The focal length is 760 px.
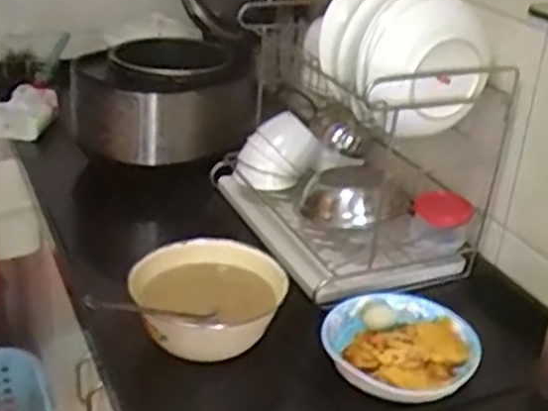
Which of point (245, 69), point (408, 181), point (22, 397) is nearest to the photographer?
point (408, 181)

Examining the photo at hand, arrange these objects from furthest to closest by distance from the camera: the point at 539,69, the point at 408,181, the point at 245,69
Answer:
the point at 245,69
the point at 408,181
the point at 539,69

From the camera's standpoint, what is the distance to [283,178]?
1267mm

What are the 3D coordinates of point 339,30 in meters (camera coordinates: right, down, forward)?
(0.092, -0.247, 1.062)

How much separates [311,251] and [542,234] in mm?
345

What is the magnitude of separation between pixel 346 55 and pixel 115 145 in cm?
49.9

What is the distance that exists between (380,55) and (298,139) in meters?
0.286

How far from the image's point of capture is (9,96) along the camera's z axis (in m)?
1.544

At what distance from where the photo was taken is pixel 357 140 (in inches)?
52.34

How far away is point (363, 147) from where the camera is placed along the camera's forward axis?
1331 millimetres

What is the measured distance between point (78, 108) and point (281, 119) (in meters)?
0.347

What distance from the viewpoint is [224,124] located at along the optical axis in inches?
55.56

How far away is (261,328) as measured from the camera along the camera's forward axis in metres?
0.952

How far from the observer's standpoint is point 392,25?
0.977 metres

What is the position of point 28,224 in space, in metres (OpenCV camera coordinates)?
(-0.460, 0.035, 1.435)

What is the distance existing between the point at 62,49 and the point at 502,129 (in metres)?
0.930

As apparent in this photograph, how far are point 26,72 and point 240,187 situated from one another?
556mm

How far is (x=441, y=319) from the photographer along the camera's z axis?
101.8cm

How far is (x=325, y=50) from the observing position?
3.521ft

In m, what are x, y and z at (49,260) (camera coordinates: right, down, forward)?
(-0.448, 0.110, 1.527)

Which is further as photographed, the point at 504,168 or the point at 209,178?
the point at 209,178

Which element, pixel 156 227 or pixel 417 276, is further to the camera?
pixel 156 227

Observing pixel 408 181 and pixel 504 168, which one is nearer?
pixel 504 168
